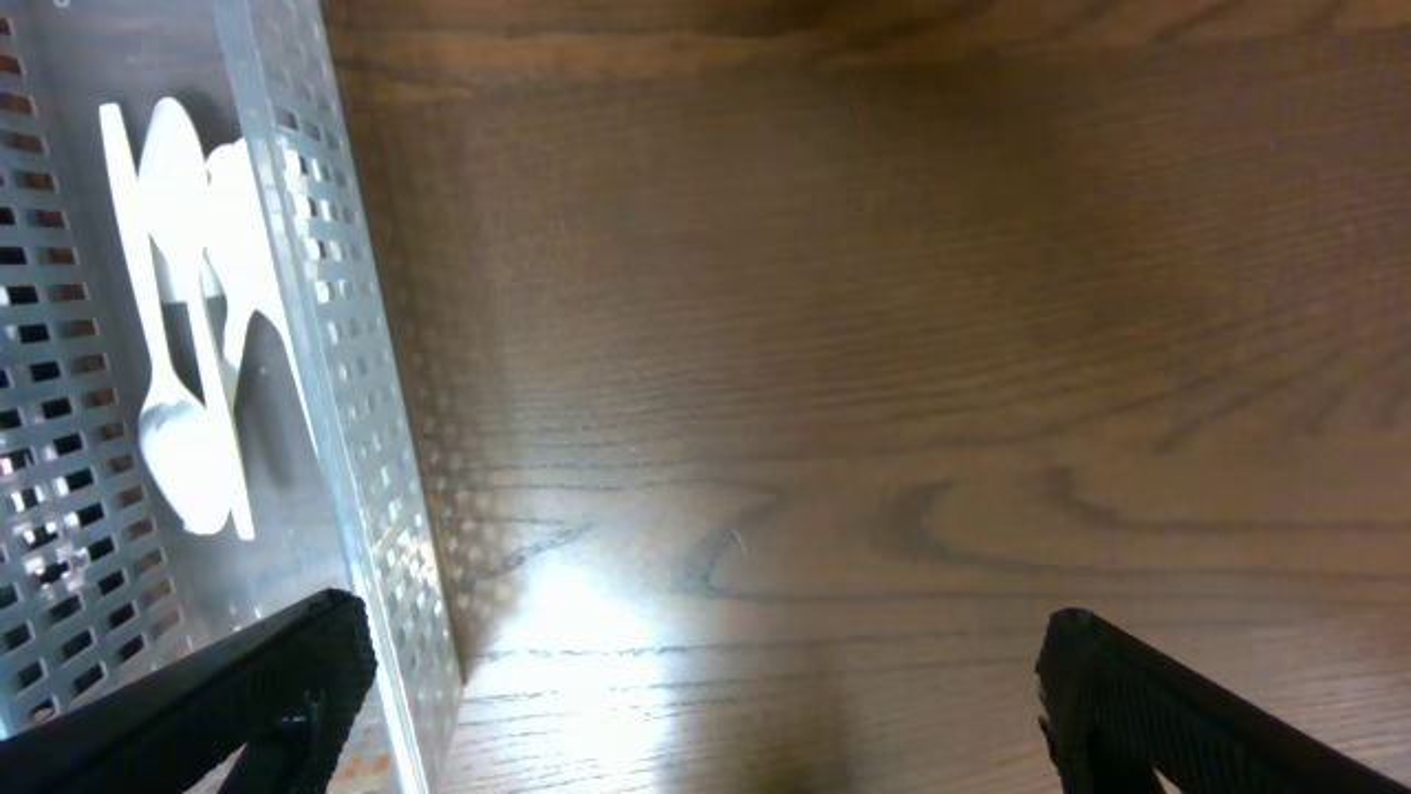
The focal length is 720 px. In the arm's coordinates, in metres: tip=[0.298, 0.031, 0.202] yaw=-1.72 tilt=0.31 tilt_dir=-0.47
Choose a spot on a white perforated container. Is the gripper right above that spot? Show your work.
White perforated container: pixel (124, 592)
Going straight down, the gripper lands at: (650, 409)
Error right in the picture ≈ -0.201 m
Error up in the picture ≈ -0.065 m
Picture right, in the arm's axes = (cos(yaw), sin(yaw)) = (cos(-1.72), sin(-1.72)) = (-0.149, -0.989)
Picture up, in the arm's axes = (-sin(yaw), cos(yaw)) = (0.989, -0.149)
Move = error right * picture right + error up * picture up = -0.201 * (-0.149, -0.989) + (-0.065) * (0.989, -0.149) = (-0.034, 0.208) m
Goal = tip + move = (0.298, 0.031) + (-0.034, 0.208) = (0.264, 0.239) m
Length of the move = sqrt((-0.034)^2 + 0.208^2) = 0.211 m
Lined up (within 0.02 m)? 0.211 >= 0.02, so no
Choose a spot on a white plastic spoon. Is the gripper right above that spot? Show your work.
White plastic spoon: pixel (179, 431)
Going straight down, the gripper lands at: (650, 409)
Error right in the picture ≈ -0.185 m
Error up in the picture ≈ -0.006 m
Picture right, in the arm's axes = (cos(yaw), sin(yaw)) = (cos(-1.72), sin(-1.72)) = (-0.149, -0.989)
Picture up, in the arm's axes = (-sin(yaw), cos(yaw)) = (0.989, -0.149)
Move = error right * picture right + error up * picture up = -0.185 * (-0.149, -0.989) + (-0.006) * (0.989, -0.149) = (0.022, 0.184) m
Goal = tip + move = (0.298, 0.031) + (0.022, 0.184) = (0.320, 0.215) m
Length of the move = sqrt(0.022^2 + 0.184^2) = 0.185 m
Lined up (within 0.02 m)? 0.185 >= 0.02, so no
